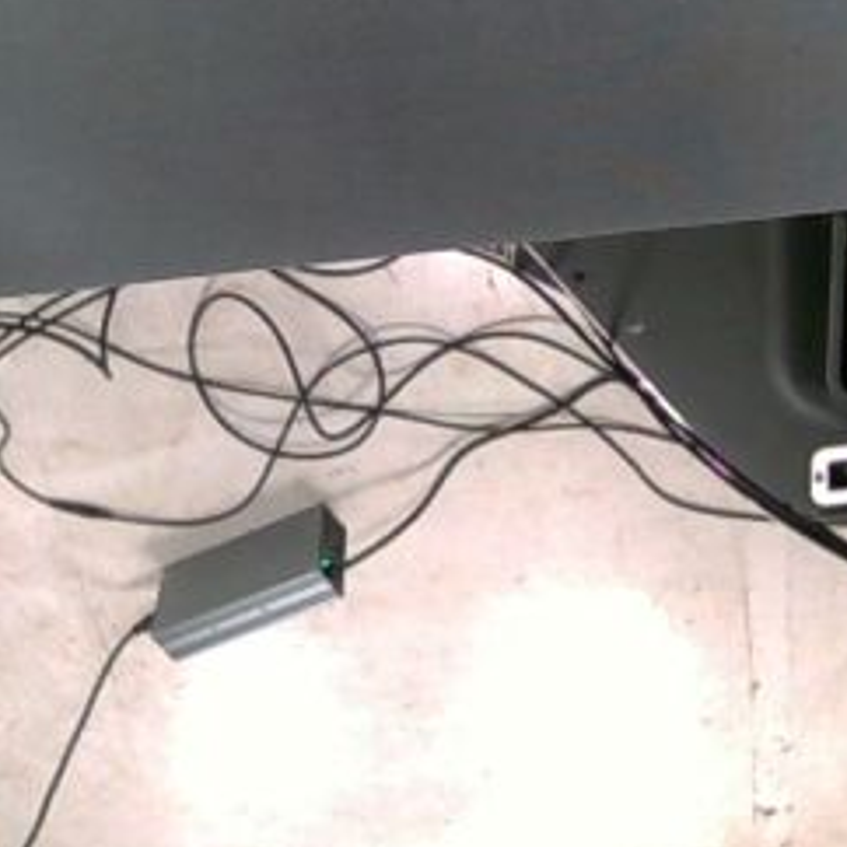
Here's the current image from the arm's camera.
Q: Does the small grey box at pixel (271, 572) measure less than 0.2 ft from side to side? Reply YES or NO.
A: NO
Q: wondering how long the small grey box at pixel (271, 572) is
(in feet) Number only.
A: 0.8
